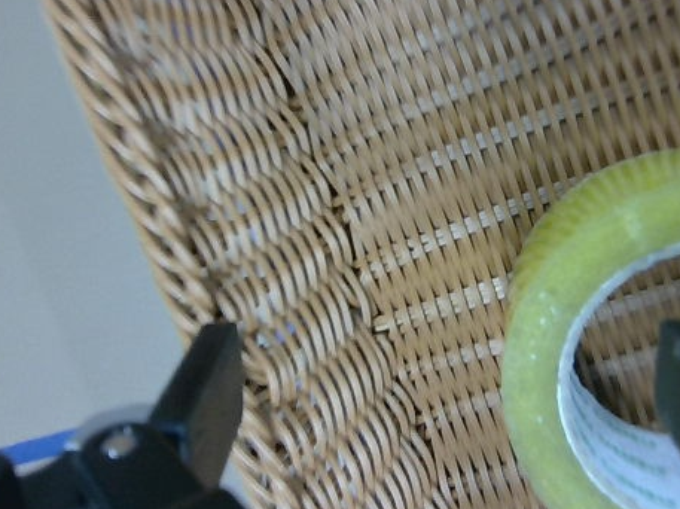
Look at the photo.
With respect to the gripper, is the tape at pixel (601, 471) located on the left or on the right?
Right.

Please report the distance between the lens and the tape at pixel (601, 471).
Around 0.194m.

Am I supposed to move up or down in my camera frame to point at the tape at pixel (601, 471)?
Down.

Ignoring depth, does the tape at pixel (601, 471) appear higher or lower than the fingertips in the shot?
Lower.

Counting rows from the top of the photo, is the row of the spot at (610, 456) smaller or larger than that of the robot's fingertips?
Larger.

